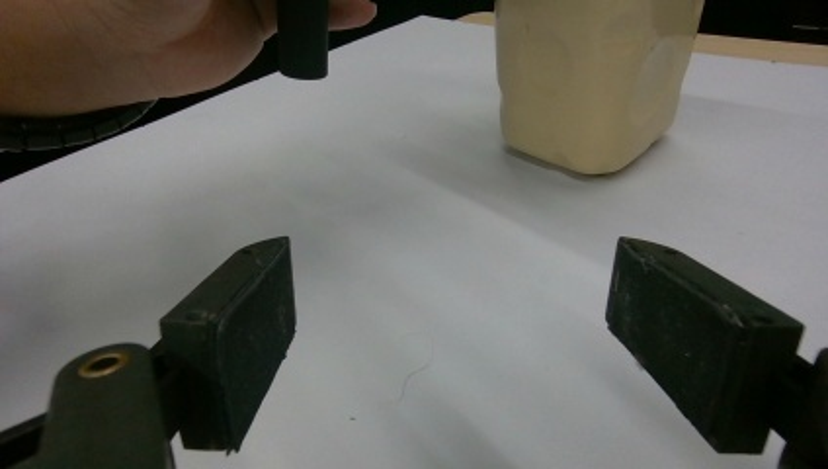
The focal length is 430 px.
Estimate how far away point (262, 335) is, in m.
0.078
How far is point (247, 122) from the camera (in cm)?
38.7
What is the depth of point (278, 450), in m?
0.150
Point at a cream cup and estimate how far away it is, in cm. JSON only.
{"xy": [590, 79], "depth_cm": 19.5}
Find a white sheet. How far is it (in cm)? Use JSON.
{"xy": [411, 225], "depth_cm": 23.3}
